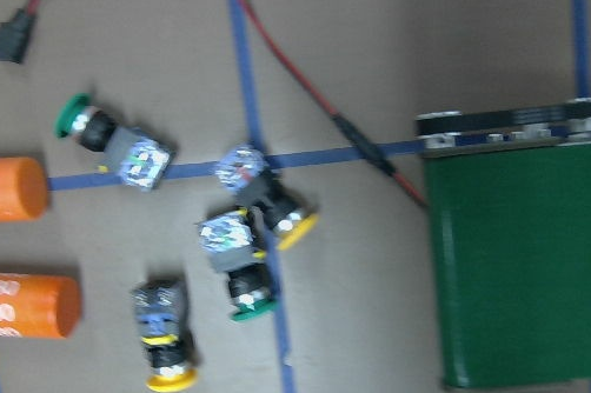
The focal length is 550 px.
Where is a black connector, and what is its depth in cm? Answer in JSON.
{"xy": [11, 42], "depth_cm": 37.0}
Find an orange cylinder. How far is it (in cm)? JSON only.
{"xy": [2, 190], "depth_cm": 36.3}
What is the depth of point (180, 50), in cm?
36.4
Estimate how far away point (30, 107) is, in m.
0.377
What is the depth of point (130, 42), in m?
0.365
